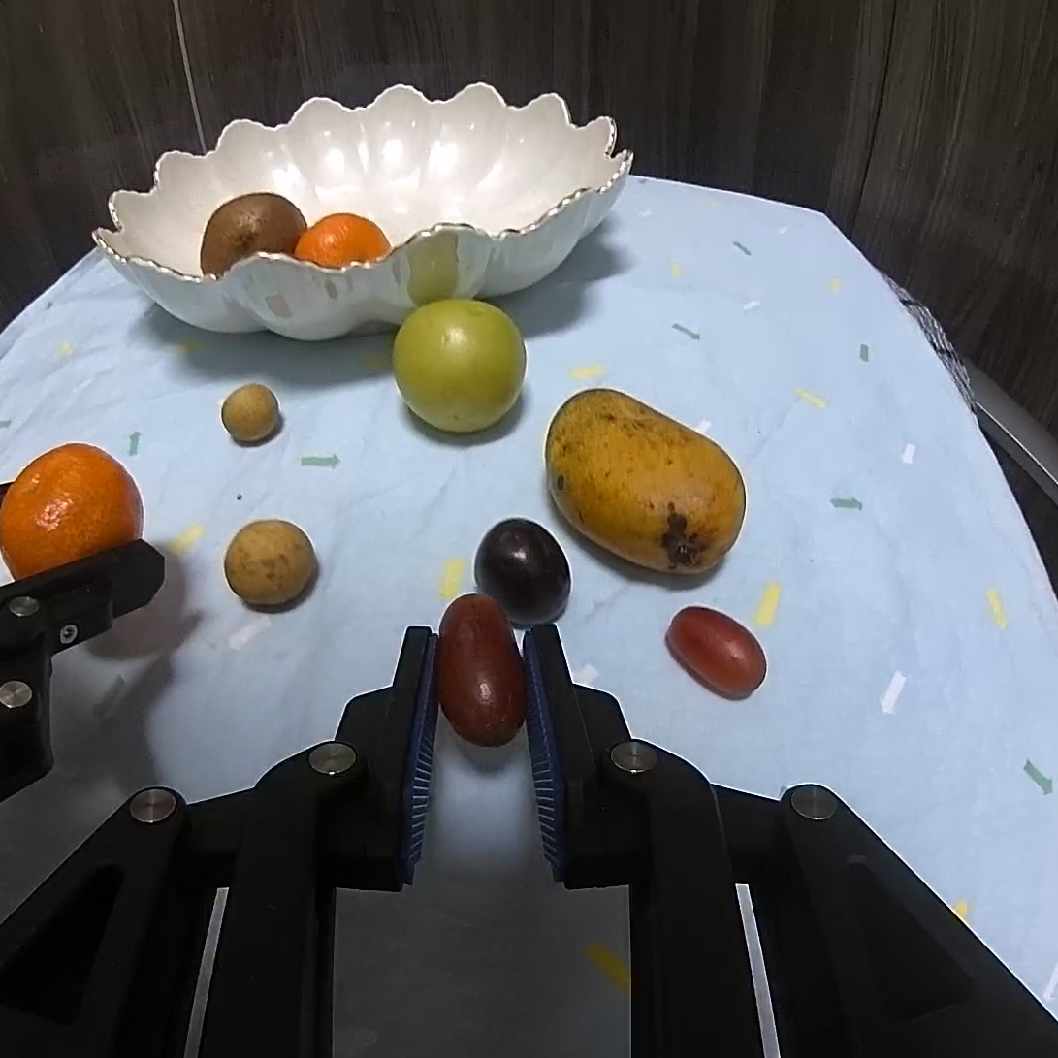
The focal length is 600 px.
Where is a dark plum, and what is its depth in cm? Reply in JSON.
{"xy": [524, 571], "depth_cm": 15.5}
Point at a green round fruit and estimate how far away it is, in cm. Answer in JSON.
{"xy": [458, 366], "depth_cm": 19.3}
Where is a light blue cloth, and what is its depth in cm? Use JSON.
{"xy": [810, 324], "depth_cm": 26.2}
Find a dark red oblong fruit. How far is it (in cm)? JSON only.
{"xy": [482, 668], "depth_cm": 10.8}
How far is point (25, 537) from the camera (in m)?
0.118
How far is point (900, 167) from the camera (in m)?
0.307
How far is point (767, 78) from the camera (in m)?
0.373
